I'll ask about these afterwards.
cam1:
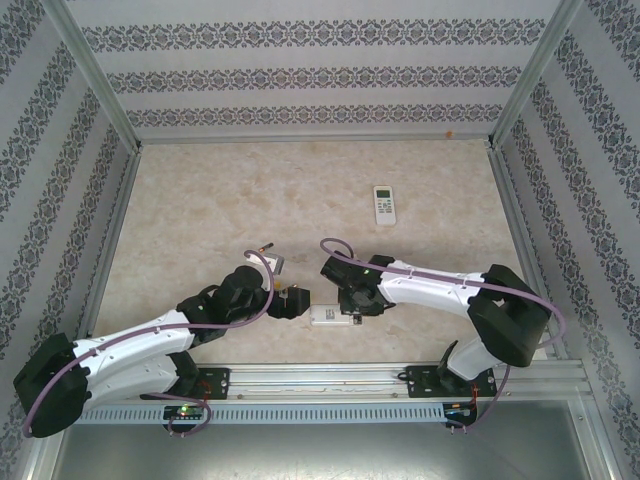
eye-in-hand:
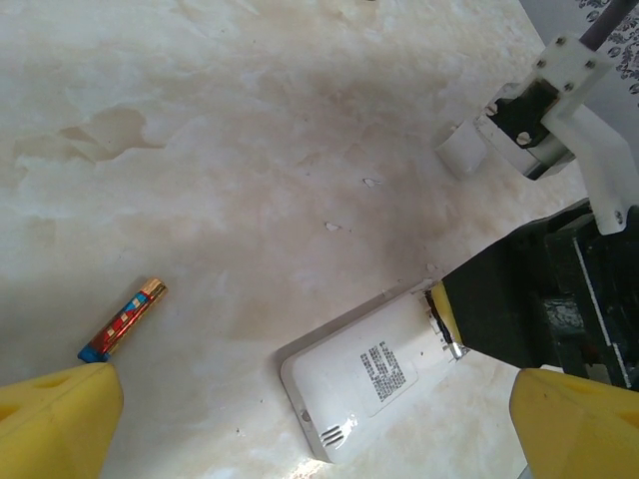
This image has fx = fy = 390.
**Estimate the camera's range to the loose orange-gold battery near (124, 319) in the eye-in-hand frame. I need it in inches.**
6.3 inches.

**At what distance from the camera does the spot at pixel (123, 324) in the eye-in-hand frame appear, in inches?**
6.3 inches.

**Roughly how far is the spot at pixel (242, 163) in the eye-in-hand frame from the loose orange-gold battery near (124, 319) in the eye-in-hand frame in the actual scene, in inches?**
4.2 inches.

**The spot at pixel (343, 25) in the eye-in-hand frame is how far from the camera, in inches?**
12.6 inches.

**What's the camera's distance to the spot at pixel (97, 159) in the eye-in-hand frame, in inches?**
7.3 inches.

